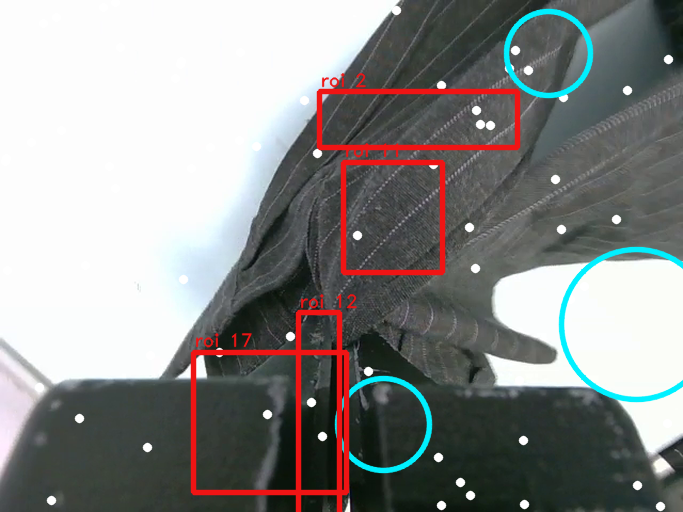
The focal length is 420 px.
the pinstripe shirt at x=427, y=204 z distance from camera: 11.5 cm
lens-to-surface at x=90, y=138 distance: 26.8 cm
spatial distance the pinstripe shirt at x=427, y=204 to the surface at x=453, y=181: 1.0 cm
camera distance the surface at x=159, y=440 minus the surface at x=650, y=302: -22.9 cm
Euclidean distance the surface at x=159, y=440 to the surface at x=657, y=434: 35.5 cm
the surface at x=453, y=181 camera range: 11.5 cm
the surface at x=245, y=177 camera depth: 26.3 cm
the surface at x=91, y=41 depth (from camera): 25.6 cm
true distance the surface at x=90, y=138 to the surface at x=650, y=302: 37.8 cm
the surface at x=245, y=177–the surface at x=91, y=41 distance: 12.8 cm
